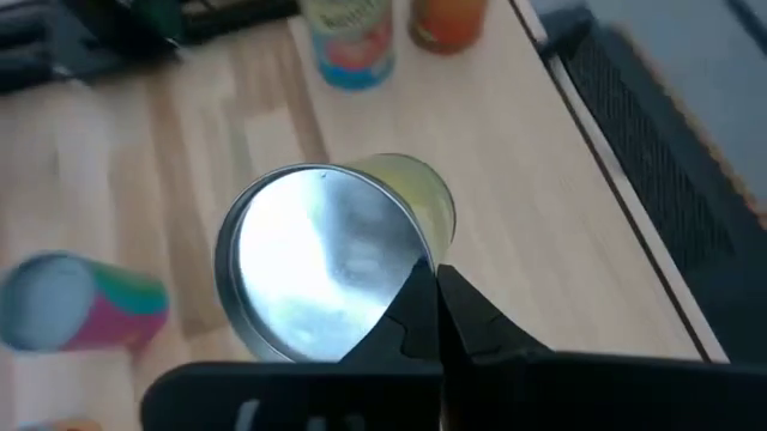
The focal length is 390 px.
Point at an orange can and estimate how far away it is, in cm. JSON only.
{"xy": [446, 19], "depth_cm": 29.6}
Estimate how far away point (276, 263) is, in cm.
12.7
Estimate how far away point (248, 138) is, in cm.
36.4
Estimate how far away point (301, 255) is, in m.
0.13
